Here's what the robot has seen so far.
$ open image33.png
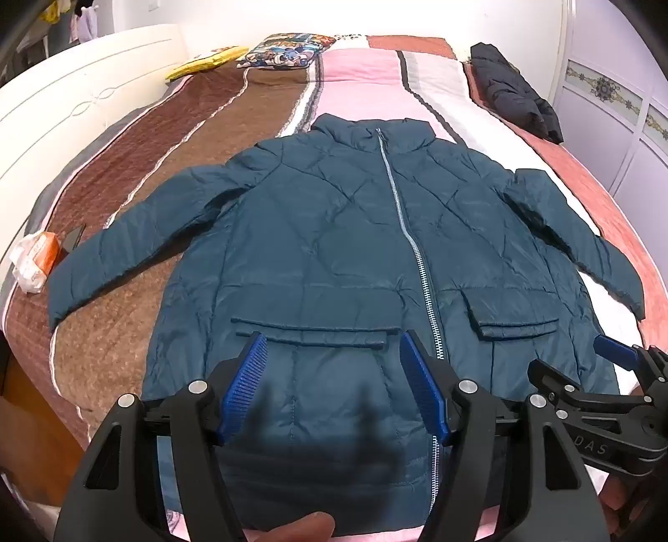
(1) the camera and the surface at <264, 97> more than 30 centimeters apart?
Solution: yes
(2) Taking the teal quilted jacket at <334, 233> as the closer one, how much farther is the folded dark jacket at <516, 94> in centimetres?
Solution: 37.7 centimeters
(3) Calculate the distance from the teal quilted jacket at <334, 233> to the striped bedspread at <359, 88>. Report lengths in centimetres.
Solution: 85.1 centimeters
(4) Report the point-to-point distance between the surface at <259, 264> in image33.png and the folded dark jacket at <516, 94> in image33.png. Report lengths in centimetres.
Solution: 117.2 centimeters
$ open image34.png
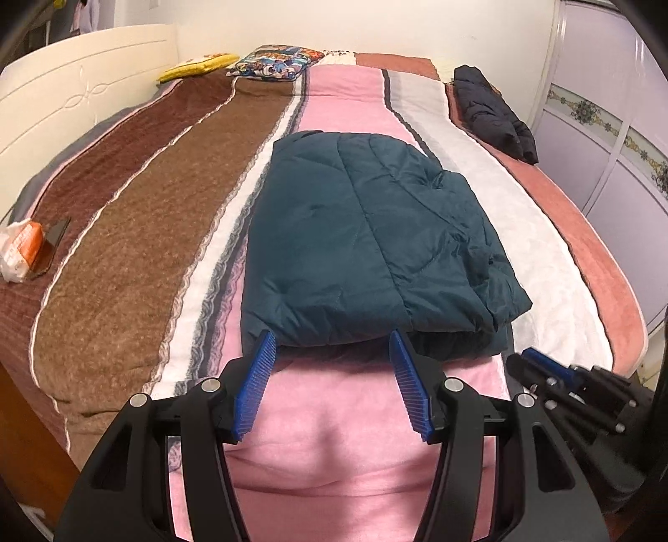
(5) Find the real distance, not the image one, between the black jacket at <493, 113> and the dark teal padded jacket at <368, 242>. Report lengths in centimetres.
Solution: 114.6 centimeters
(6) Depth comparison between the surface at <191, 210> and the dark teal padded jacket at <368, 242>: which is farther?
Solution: the surface at <191, 210>
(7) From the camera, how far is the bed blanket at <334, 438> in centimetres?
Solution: 20.4 centimeters
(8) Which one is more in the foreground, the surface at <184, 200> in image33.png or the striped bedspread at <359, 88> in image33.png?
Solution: the surface at <184, 200> in image33.png
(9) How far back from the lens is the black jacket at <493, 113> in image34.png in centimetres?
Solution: 81.3 centimeters
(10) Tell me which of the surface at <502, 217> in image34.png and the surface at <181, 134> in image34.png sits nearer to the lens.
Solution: the surface at <502, 217> in image34.png
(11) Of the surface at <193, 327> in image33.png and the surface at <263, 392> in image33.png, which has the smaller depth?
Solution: the surface at <263, 392> in image33.png
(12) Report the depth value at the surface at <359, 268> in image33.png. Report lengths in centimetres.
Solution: 24.6 centimeters
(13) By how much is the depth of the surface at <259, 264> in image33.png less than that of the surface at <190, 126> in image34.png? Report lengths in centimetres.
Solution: 38.1 centimeters
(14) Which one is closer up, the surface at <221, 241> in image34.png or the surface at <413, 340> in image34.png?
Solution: the surface at <413, 340> in image34.png
